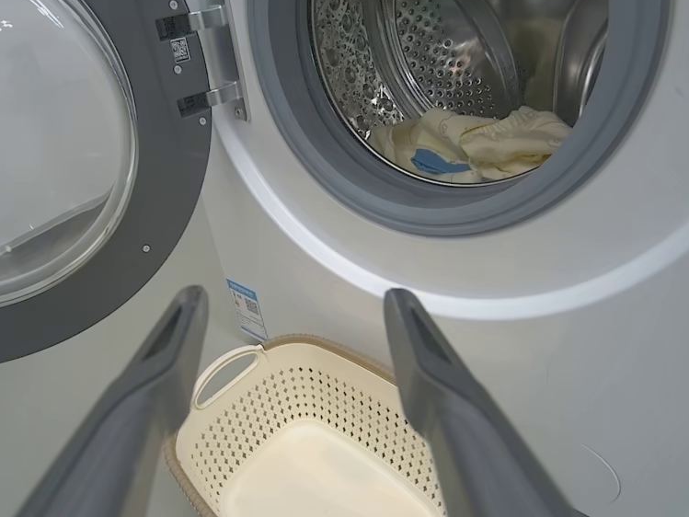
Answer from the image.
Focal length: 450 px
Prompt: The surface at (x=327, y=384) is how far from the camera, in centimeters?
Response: 53.2 cm

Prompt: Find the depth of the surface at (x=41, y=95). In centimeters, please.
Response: 30.8 cm

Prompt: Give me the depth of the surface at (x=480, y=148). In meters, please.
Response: 0.510 m

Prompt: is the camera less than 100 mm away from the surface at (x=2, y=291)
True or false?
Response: false

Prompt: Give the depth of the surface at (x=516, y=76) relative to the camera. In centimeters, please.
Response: 59.2 cm

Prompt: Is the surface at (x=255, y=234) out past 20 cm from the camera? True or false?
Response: true

